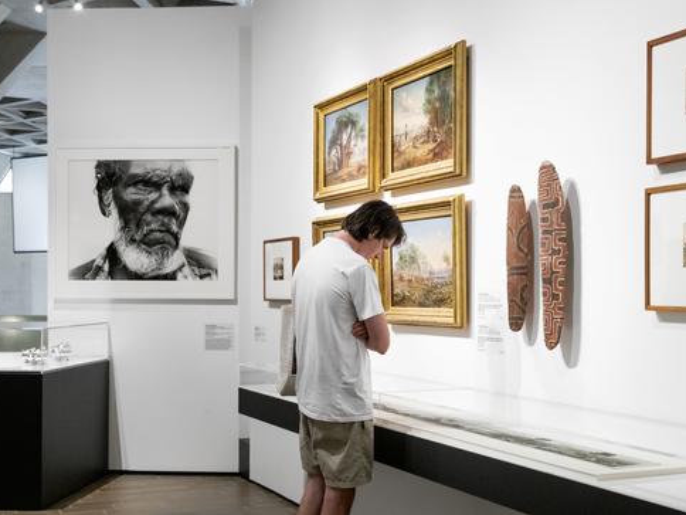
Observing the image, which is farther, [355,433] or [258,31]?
[258,31]

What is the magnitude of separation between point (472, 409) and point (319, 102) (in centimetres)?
259

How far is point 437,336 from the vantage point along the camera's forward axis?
197 inches

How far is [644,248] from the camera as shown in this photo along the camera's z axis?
140 inches

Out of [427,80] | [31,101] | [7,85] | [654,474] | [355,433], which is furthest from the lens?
[31,101]

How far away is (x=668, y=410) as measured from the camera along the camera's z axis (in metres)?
3.40

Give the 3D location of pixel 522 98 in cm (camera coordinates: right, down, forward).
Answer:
(78, -69, 429)

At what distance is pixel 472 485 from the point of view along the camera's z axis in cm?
343

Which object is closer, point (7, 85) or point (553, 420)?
point (553, 420)

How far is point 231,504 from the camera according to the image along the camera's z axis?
702 cm

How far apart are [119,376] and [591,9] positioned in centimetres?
555

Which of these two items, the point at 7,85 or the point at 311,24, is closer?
the point at 311,24

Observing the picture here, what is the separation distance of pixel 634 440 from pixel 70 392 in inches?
195

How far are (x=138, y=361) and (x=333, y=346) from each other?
4501mm

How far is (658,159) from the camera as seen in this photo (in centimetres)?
343

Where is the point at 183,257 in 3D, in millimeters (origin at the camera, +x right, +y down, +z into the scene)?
(-1320, 0, 8180)

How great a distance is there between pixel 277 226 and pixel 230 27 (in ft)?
6.68

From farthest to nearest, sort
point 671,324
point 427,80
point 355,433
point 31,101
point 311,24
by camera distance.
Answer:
point 31,101 > point 311,24 > point 427,80 > point 355,433 > point 671,324

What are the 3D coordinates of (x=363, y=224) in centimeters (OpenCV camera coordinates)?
(9, -14, 413)

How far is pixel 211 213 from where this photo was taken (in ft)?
26.7

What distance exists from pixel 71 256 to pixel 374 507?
4.03 metres

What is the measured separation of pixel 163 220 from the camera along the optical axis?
819cm

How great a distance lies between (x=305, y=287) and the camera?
13.7 feet
